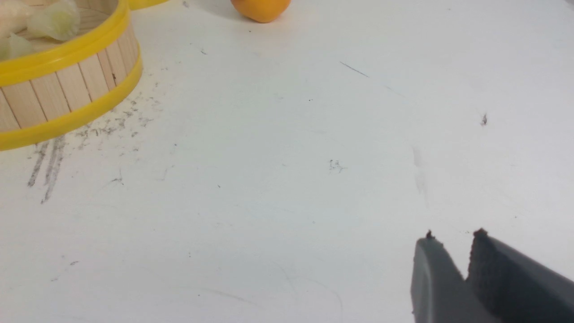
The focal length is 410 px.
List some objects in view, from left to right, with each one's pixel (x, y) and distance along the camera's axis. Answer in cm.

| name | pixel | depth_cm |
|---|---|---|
| pale green vegetable piece | [15, 46] | 38.1 |
| yellow bamboo steamer basket | [57, 89] | 31.6 |
| pale green vegetable piece | [60, 20] | 39.1 |

